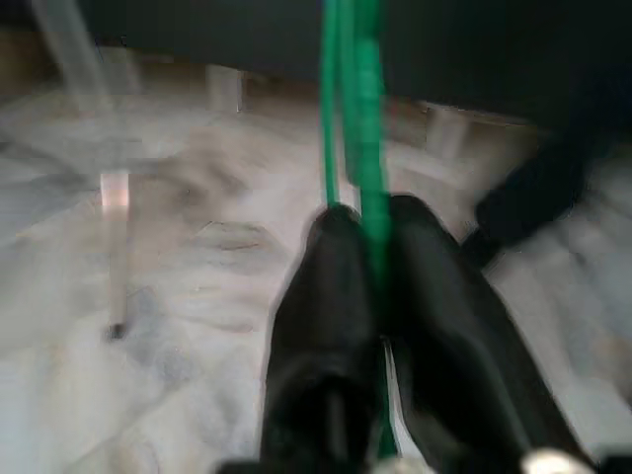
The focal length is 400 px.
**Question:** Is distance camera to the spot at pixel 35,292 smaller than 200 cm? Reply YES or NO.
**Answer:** YES

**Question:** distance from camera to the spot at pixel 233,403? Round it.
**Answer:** about 76 cm

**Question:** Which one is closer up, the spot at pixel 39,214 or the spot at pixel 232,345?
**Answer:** the spot at pixel 232,345

